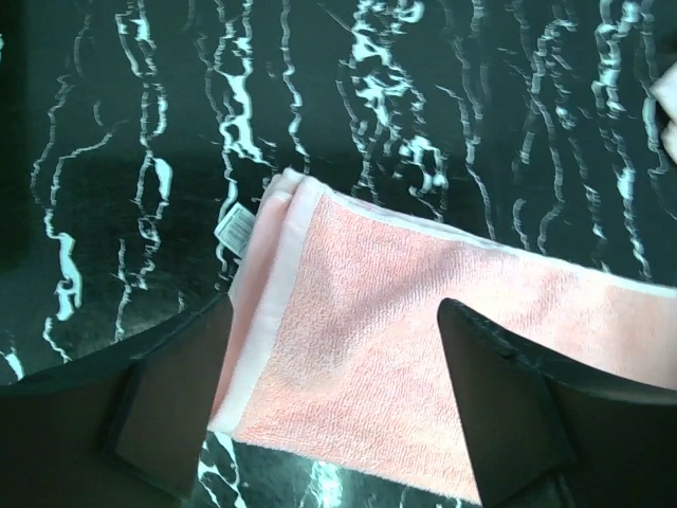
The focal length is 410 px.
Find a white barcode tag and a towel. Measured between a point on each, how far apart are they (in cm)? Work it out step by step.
White barcode tag: pixel (234, 230), depth ≈ 27.3 cm
Towel: pixel (334, 376), depth ≈ 25.3 cm
Difference in the image plane ≈ 11.3 cm
Depth difference = 27.3 - 25.3 = 2.0 cm
Distance = sqrt(difference in the image plane^2 + depth difference^2) = sqrt(11.3^2 + 2.0^2) = 11.5 cm
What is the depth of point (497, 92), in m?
0.33
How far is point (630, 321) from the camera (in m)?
0.32
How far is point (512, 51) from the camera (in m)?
0.34
